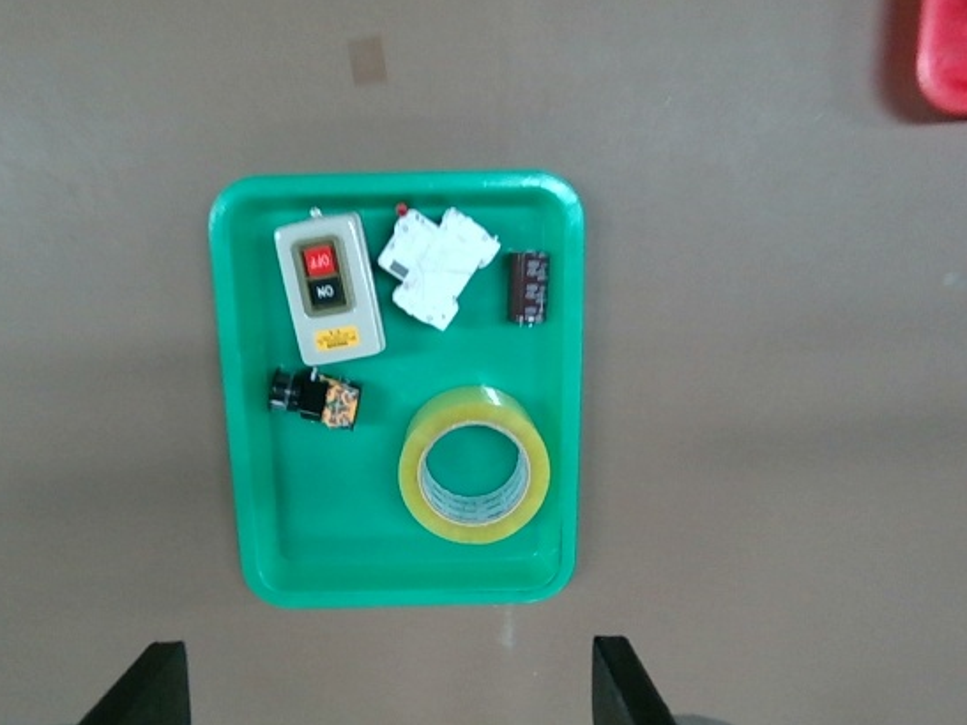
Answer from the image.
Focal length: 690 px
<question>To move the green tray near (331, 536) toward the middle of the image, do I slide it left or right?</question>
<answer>Right.</answer>
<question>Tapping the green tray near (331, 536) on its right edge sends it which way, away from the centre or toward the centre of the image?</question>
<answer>Away from the centre.</answer>
